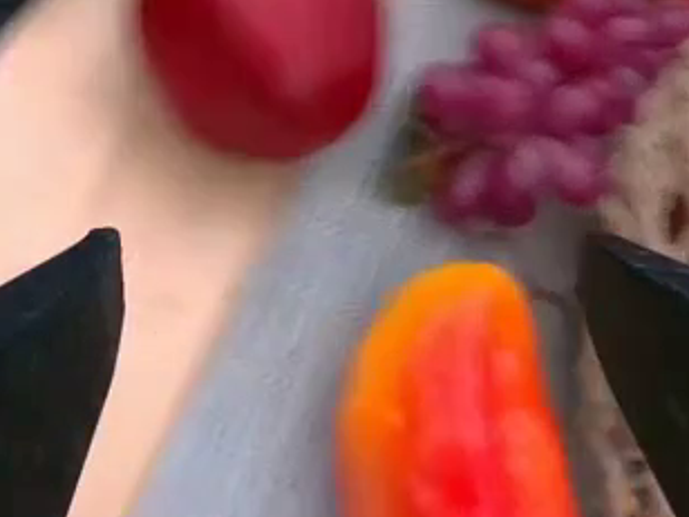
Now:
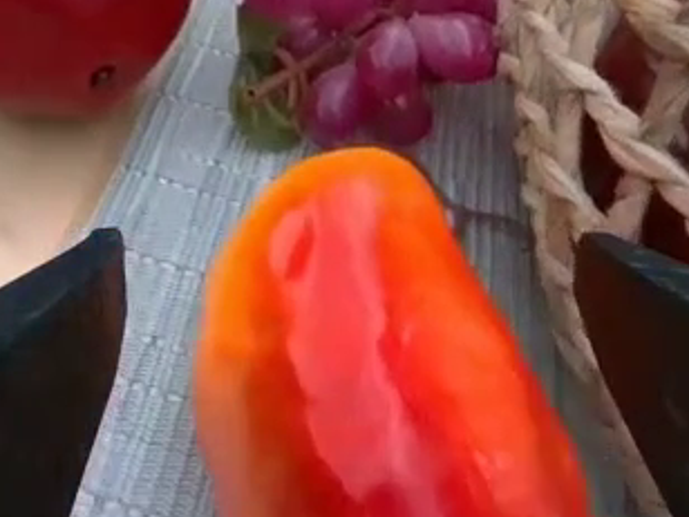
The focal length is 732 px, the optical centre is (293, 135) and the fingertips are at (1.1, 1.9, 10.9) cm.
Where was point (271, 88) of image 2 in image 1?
[418, 164]
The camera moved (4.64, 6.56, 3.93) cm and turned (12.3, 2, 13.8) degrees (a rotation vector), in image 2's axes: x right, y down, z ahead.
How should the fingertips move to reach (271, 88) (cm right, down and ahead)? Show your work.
Same point in image 1: (418, 164)
Lens distortion: small
Without the rotation = (418, 164) rotated by (-12.3, -2, -13.8) degrees = (418, 294)
Parallax in y = 294 - 88 = 206 px
Pixels from centre = 294 - 135 = 159 px
Depth = (focal length * move down - pixels from centre * move ahead) / parallax = (732 * 6.56 - 159 * 3.93) / 206 = (4801.92 - 624.87) / 206 = 4177.05 / 206 = 20.3 cm
Right of the camera = (x - centre x) * depth / focal length = (271 - 293) * 20.3 / 732 = -0.6 cm
Down from the camera = (y - centre y) * depth / focal length = (88 - 135) * 20.3 / 732 = -1.3 cm
Offset = (right, down, depth) - fingertips = (-0.6, -1.3, 20.3) - (1.1, 1.9, 10.9) = (-1.7, -3.2, 9.4) cm
Between the fingers? no
